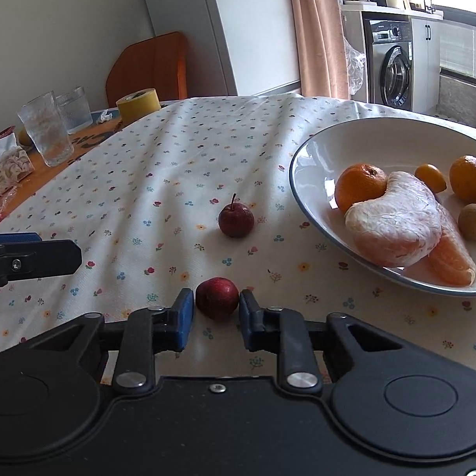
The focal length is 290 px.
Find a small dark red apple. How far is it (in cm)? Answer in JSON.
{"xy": [236, 220], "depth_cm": 20.7}
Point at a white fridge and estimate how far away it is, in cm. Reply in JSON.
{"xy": [233, 16], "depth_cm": 78.3}
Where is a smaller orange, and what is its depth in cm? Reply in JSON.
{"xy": [361, 182], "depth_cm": 17.3}
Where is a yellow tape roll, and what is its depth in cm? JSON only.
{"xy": [140, 104], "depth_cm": 48.3}
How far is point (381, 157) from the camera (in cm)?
23.0
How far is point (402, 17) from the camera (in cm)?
116.6
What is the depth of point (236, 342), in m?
0.150
